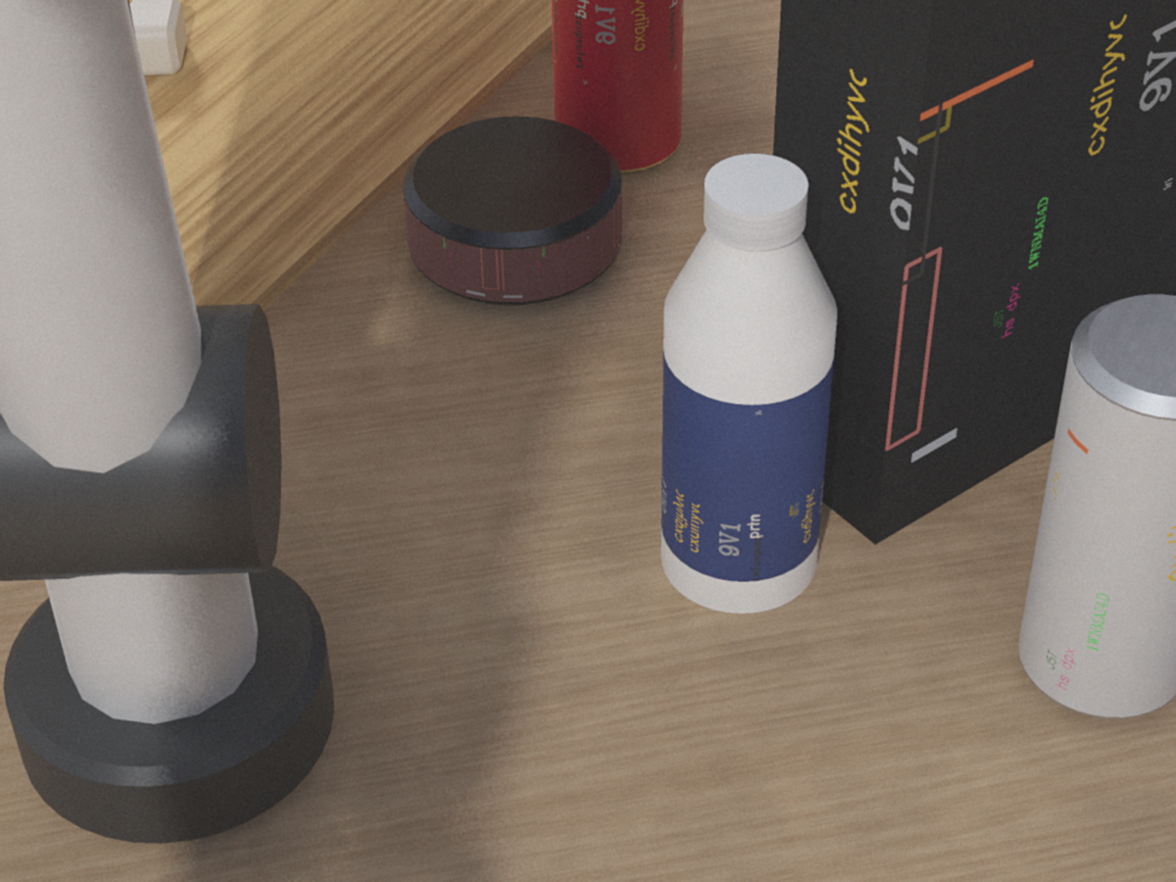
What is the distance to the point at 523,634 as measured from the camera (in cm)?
71.5

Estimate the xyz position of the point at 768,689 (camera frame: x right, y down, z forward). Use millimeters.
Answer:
(58, 79, 696)

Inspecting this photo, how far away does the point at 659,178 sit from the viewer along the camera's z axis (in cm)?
90.1

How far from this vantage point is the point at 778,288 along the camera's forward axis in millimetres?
641

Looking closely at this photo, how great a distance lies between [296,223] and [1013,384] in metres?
0.297

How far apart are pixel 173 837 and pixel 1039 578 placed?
0.273 meters

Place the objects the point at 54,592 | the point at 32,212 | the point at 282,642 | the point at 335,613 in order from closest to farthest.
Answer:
the point at 32,212 → the point at 54,592 → the point at 282,642 → the point at 335,613

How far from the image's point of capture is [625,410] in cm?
79.5

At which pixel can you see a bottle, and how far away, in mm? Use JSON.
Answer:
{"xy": [746, 395], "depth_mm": 656}

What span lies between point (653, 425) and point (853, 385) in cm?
10.1

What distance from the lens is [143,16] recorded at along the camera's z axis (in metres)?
0.937

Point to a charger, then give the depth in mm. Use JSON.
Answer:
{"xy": [159, 35], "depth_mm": 931}

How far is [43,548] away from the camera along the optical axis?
582mm

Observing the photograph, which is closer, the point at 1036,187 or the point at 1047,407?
the point at 1036,187

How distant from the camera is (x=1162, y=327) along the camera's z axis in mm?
617

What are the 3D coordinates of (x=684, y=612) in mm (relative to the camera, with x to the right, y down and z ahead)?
(32, 57, 721)

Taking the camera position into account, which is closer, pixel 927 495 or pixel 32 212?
pixel 32 212

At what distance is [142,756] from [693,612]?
18.9cm

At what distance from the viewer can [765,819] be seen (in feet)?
2.159
